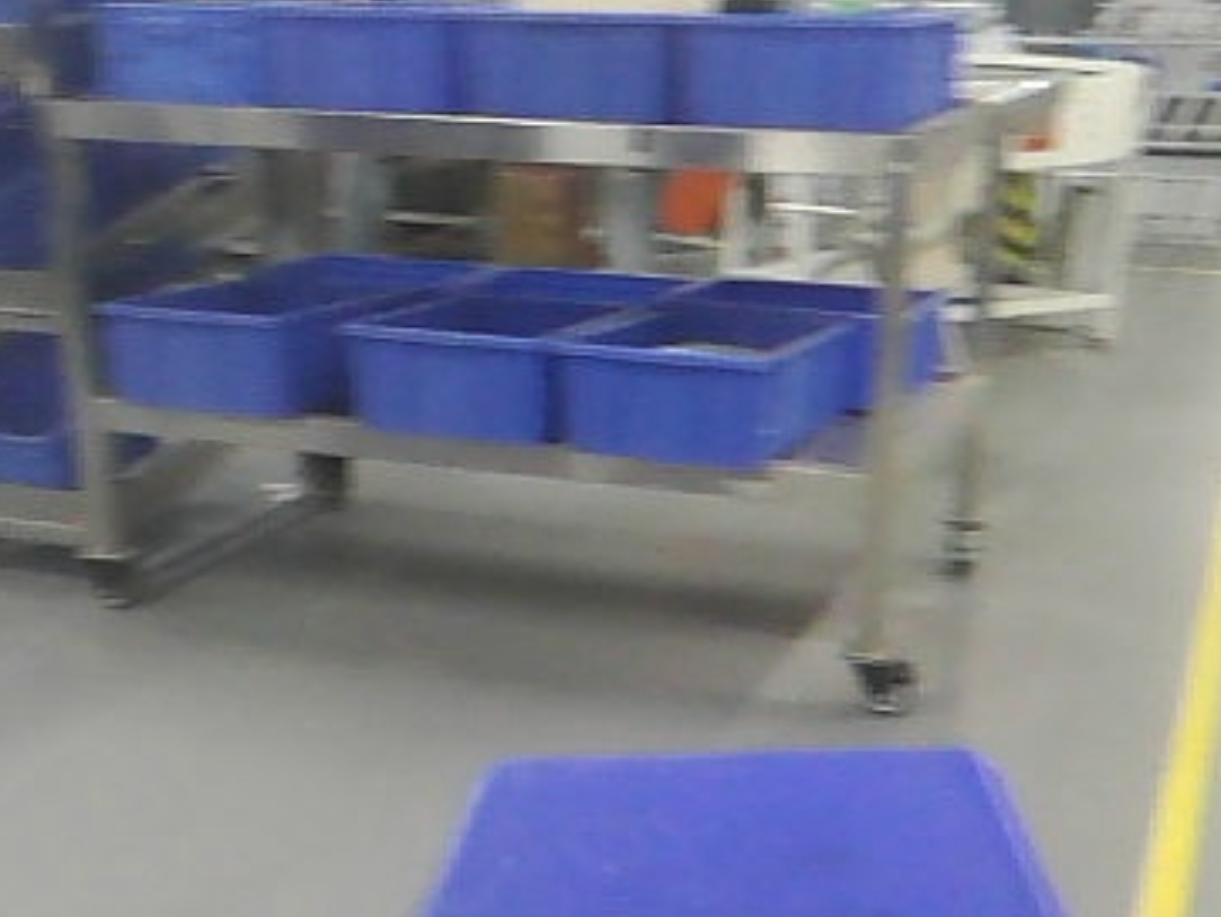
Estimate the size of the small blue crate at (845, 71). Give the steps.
Real size ≈ 41.3 cm
Endpoints: (681, 71), (952, 71)
Size in the image = 952 − 681 = 271 px
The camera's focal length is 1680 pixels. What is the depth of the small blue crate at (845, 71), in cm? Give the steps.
Depth = focal length × real size ÷ size in the image = 1680 × 41.3 ÷ 271 = 256.0 cm
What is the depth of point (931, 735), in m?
2.482
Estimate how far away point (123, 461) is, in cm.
295.6
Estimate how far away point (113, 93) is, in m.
2.737
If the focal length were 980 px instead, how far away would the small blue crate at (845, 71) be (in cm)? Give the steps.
Depth = focal length × real size ÷ size in the image = 980 × 41.3 ÷ 271 = 149.4 cm
